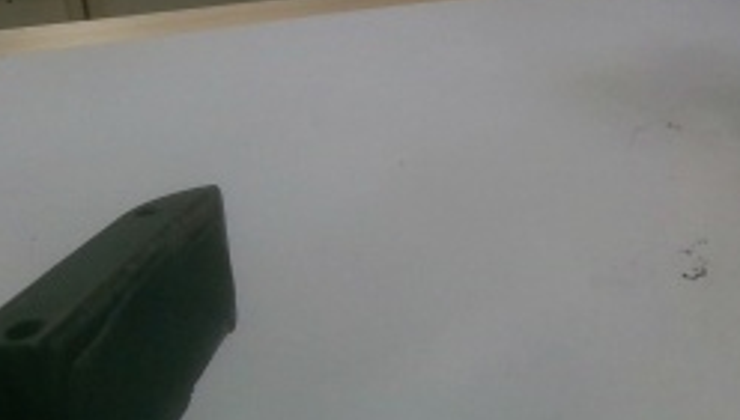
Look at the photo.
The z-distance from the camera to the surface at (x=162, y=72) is 35.0 centimeters.
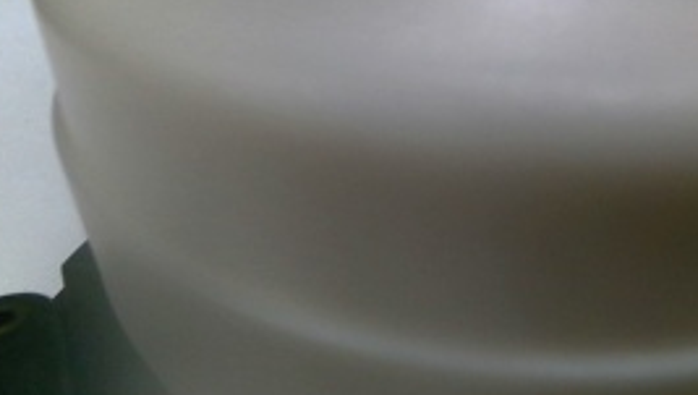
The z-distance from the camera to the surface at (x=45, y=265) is 17.2 centimeters.
